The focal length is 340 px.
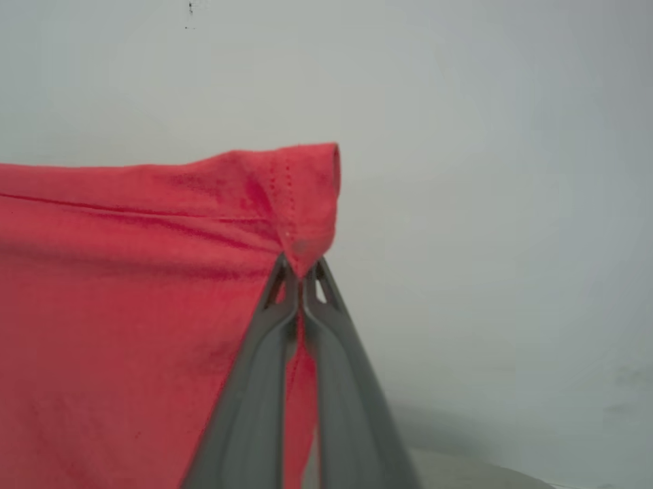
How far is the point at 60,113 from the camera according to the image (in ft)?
1.244

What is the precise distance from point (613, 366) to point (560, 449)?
0.241m

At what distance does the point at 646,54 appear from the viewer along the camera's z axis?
0.311 metres

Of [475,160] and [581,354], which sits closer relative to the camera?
[475,160]

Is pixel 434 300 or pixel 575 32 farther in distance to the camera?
pixel 434 300

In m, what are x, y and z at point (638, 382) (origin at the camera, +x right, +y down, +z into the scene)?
(0.468, 0.208, 0.518)

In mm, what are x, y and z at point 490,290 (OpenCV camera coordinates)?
(212, 59, 450)

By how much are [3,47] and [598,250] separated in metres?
0.742

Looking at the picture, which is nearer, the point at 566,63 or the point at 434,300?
the point at 566,63

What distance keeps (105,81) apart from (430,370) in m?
0.608

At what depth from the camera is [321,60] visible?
331 millimetres

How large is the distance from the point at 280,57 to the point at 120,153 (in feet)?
0.787

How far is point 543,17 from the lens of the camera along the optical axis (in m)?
0.297

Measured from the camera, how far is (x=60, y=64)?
0.354 m

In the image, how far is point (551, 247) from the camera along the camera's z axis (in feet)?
1.329

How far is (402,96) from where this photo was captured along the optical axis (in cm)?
33.9

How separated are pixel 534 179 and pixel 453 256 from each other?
0.396 feet

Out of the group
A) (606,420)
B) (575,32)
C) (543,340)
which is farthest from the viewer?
(606,420)

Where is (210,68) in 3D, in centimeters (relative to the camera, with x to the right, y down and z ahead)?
(-12.3, -18.8, 34.2)

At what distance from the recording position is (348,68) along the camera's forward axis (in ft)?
1.087

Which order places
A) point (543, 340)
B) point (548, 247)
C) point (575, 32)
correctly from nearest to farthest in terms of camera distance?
point (575, 32)
point (548, 247)
point (543, 340)

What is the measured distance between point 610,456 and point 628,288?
42.9 centimetres

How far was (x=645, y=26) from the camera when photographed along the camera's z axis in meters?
0.301
